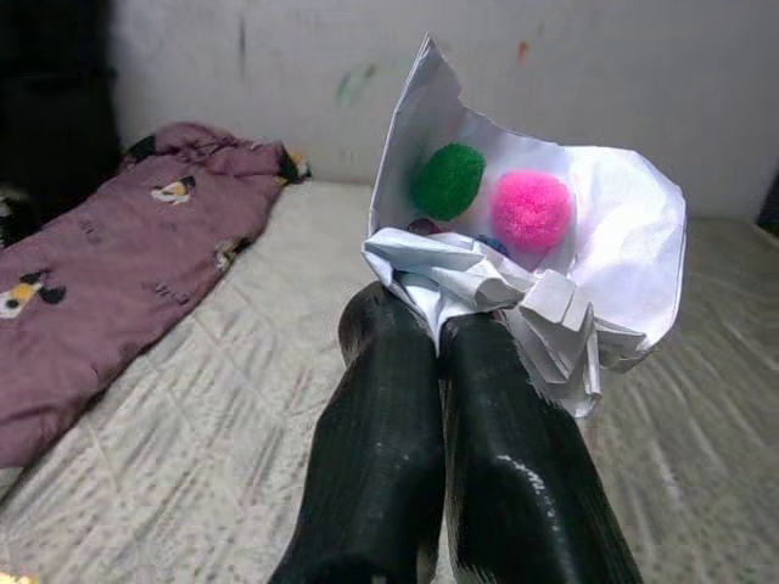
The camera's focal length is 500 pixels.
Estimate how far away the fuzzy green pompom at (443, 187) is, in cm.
13.8
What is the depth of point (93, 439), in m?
0.59
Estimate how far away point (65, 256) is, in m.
0.92
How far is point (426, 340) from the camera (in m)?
0.08
